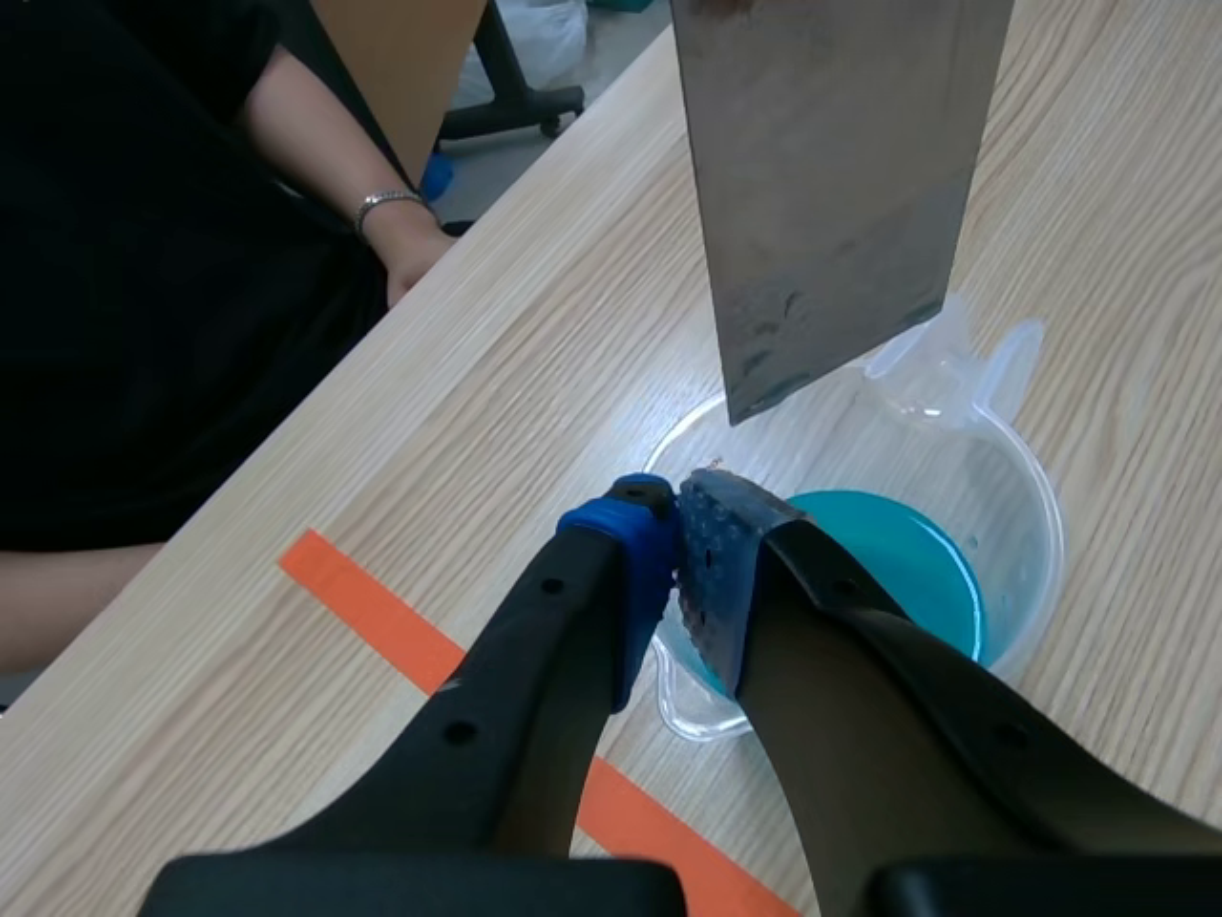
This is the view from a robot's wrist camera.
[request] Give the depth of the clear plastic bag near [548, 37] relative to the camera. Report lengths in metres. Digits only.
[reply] 1.680
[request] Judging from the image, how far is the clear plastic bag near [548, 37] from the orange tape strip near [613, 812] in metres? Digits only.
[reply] 1.821
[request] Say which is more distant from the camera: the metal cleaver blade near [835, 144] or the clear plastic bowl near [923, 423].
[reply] clear plastic bowl
